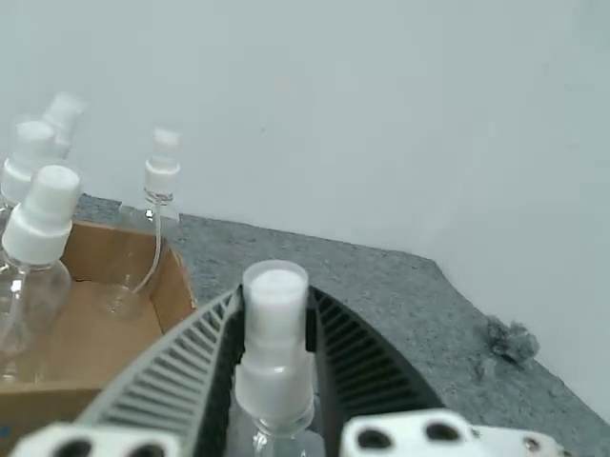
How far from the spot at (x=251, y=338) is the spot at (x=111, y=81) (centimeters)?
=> 36.3
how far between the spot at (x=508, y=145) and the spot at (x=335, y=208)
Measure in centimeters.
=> 28.3
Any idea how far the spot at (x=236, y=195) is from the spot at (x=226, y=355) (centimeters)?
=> 44.4
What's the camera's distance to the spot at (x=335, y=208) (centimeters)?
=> 62.0
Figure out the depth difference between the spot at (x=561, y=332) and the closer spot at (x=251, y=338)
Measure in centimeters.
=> 44.9
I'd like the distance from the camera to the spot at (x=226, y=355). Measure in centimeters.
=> 10.3
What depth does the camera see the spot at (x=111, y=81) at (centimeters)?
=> 40.4
